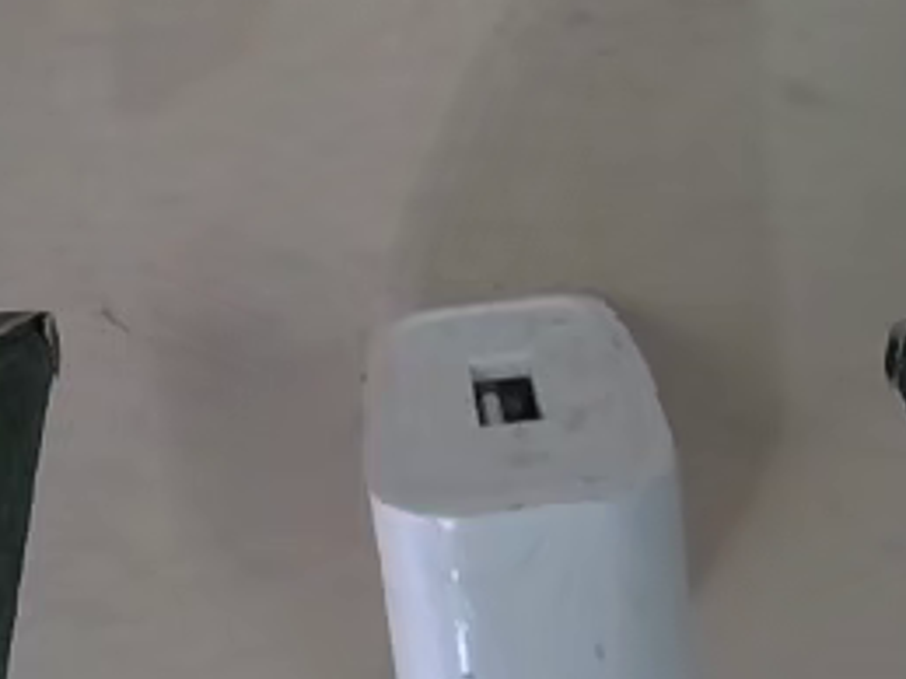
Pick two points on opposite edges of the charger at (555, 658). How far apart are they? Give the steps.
Real size ≈ 2.2 cm
Endpoints: (396, 672), (692, 646)
Apparent size = √((692 − 396)² + (672 − 646)²) = 297 px
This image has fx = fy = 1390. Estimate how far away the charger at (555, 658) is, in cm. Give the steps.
Distance from the camera = focal length × real size / apparent size = 1390 × 2.2 / 297 = 10.3 cm
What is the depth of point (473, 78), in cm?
12.3
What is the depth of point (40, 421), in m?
0.10
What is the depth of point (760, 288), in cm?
13.0
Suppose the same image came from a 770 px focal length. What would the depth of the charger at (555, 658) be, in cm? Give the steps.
Distance from the camera = focal length × real size / apparent size = 770 × 2.2 / 297 = 5.7 cm
